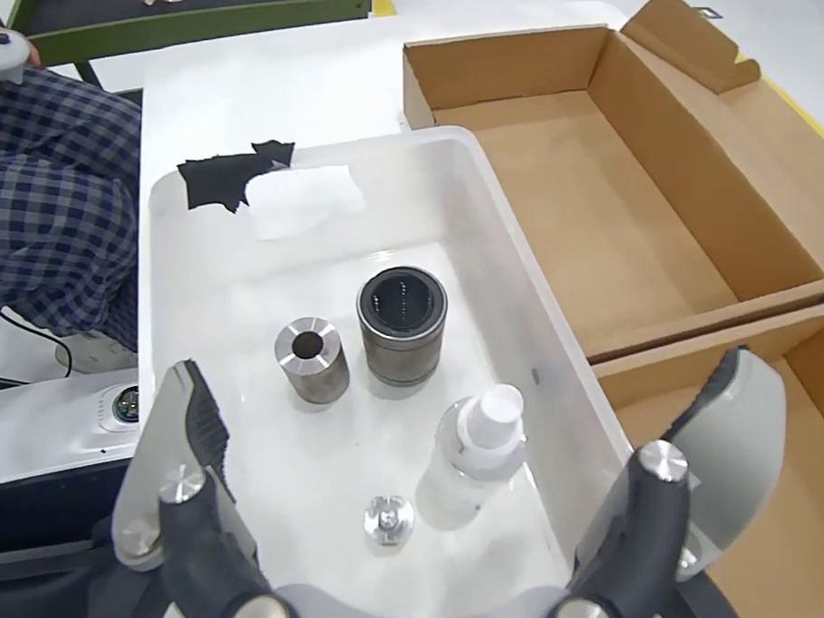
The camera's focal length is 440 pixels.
Can you tell whether the small silver nut is broader than 0.06 metres? Answer: no
Need the closer of the small white bottle and the steel bushing to the camera. Answer: the small white bottle
For this image, determine the depth of the small silver nut. Round it. Answer: About 0.21 metres from the camera.
